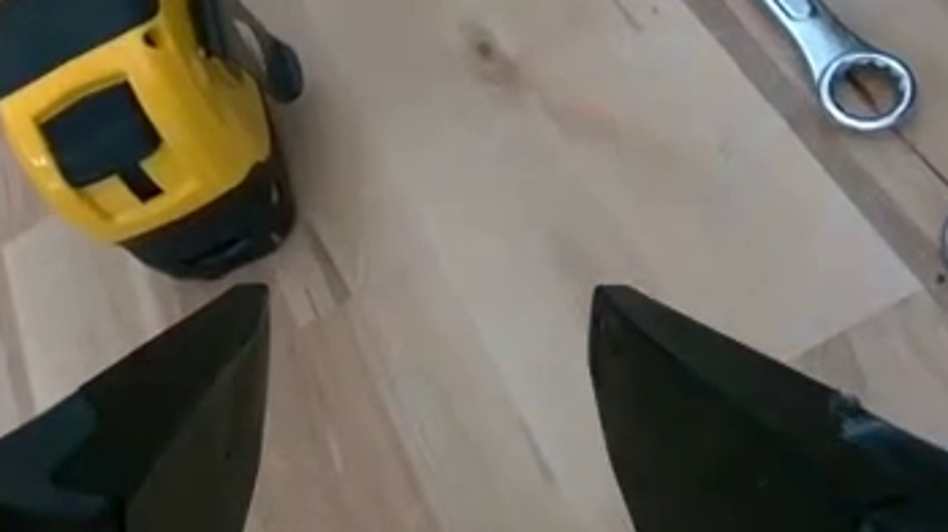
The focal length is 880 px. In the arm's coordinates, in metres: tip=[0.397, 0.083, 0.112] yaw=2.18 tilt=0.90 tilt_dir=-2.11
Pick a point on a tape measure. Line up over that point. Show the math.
Tape measure: at (142, 134)
Where the gripper would land: (624, 431)
Error right in the picture ≈ -0.087 m
Error up in the picture ≈ 0.063 m
Picture right, in the arm's axes = (cos(yaw), sin(yaw)) = (cos(2.18), sin(2.18)) = (-0.572, 0.820)
Picture up, in the arm's axes = (-sin(yaw), cos(yaw)) = (-0.820, -0.572)
Move = error right · picture right + error up · picture up = -0.087 · (-0.572, 0.820) + 0.063 · (-0.820, -0.572) = (-0.002, -0.107) m
Goal = tip + move = (0.397, 0.083) + (-0.002, -0.107) = (0.395, -0.024) m
Distance to move = √((-0.002)² + (-0.107)²) = 0.107 m
Already lined up (within 0.02 m)? 0.107 ≥ 0.02, so no
